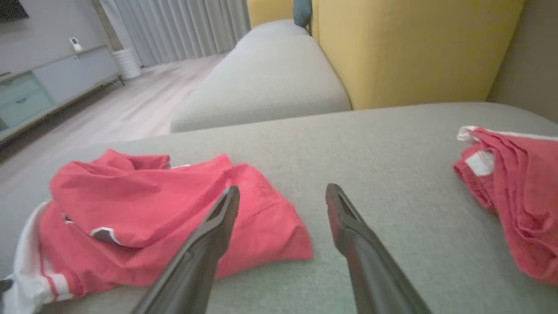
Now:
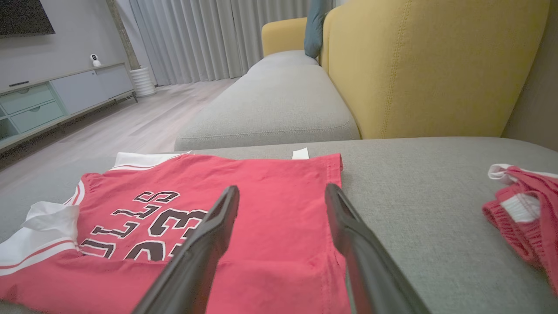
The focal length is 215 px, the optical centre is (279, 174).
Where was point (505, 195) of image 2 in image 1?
[469, 153]
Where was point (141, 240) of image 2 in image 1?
hidden
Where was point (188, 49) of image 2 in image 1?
[171, 25]
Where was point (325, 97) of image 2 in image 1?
[316, 70]
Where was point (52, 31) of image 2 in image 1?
[25, 15]
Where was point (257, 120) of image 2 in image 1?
[249, 97]
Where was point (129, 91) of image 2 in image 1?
[115, 75]
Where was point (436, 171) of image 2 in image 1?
[416, 137]
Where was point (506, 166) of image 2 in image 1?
[473, 128]
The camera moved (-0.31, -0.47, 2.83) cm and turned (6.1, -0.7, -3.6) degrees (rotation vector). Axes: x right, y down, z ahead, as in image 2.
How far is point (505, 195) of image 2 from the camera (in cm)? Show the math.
Match in image 1: (469, 153)
Lens distortion: too large to triangulate
Depth by eye ~ 17.1 cm
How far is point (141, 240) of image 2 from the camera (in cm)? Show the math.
Match in image 1: hidden, so can't triangulate
Depth by eye ~ 23.6 cm
